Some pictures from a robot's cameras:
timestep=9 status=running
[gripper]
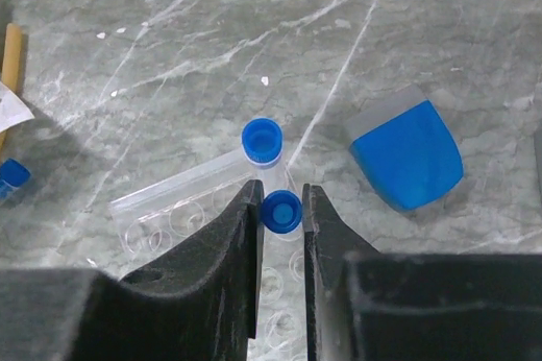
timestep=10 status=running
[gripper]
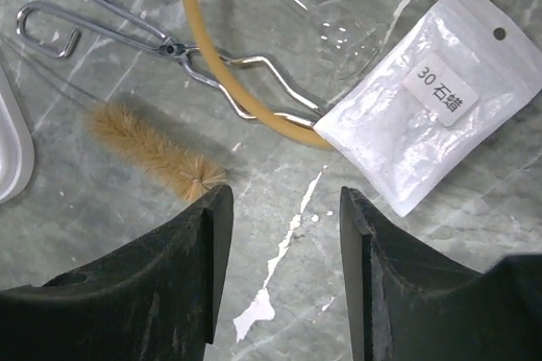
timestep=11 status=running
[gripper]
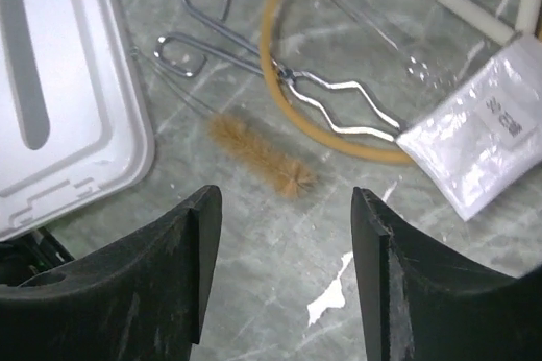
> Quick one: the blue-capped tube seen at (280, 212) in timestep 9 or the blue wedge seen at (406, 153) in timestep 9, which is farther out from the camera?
My answer is the blue wedge.
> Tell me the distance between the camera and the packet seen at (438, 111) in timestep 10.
Approximately 7.9 inches.
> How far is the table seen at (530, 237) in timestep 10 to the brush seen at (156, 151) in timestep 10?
7.8 inches or so.
